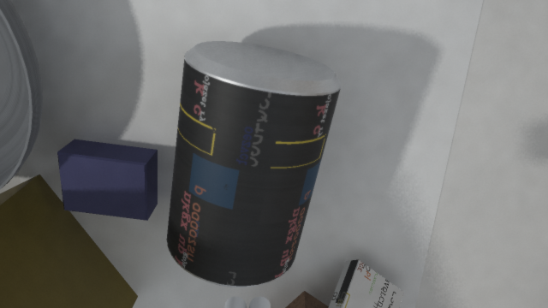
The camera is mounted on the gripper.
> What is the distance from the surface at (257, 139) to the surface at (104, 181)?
120mm.
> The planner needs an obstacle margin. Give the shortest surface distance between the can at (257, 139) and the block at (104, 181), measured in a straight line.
21mm.
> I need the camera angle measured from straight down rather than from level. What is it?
24 degrees.
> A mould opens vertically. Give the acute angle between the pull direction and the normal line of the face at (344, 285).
89 degrees.
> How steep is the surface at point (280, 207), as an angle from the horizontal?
33 degrees.
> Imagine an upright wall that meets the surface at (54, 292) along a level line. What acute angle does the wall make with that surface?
0 degrees.
